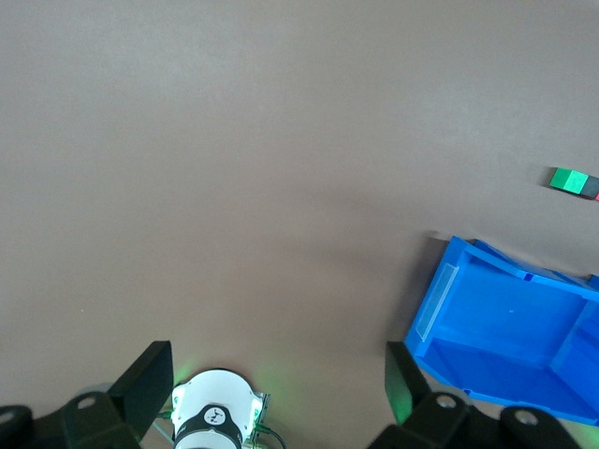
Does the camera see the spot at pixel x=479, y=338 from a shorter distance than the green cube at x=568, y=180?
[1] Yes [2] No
[2]
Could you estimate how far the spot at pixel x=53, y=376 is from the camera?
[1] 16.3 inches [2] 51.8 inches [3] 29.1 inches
[3]
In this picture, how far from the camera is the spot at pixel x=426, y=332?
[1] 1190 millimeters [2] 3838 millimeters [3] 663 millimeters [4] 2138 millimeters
[3]
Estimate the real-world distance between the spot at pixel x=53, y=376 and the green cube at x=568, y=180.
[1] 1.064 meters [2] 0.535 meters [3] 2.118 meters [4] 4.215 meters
[1]
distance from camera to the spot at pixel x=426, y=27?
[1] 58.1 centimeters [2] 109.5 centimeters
[1]
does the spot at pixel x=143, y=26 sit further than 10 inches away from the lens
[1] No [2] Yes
[2]
